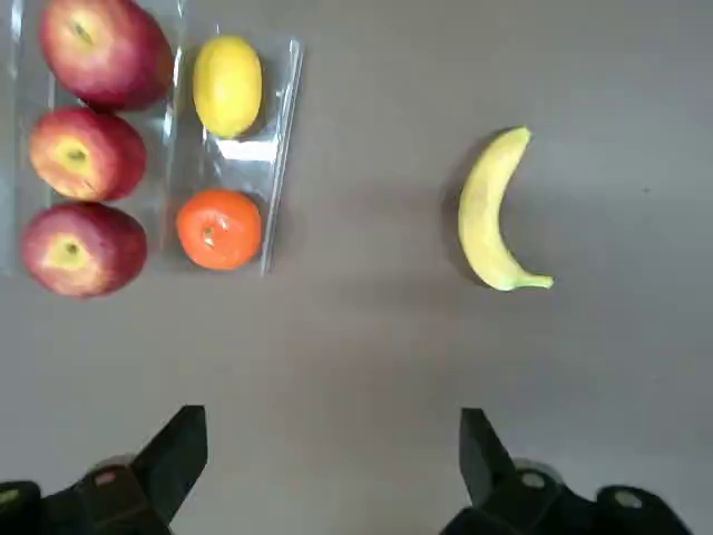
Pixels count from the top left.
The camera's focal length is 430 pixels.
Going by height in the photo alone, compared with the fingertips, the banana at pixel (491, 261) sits higher.
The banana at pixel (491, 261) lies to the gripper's right.
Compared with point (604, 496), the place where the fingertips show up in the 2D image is higher.
